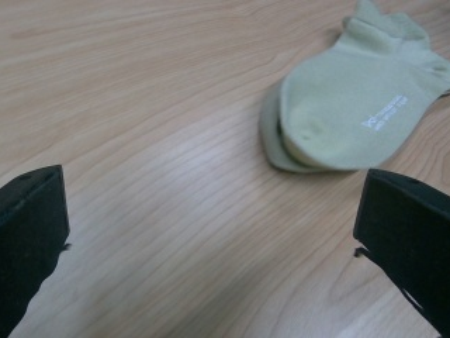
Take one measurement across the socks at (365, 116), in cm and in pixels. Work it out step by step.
Physical size ≈ 7.6 cm
Opposite edges: (309, 58), (397, 149)
Apparent size = √((397 - 309)² + (149 - 58)²) = 127 px
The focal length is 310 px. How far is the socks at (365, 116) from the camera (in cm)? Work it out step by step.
Depth = focal length × physical size / apparent size = 310 × 7.6 / 127 = 18.6 cm
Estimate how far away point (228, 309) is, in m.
0.12
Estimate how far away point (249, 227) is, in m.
0.14
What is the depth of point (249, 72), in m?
0.21
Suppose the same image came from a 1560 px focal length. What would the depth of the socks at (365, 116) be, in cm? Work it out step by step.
Depth = focal length × physical size / apparent size = 1560 × 7.6 / 127 = 93.4 cm
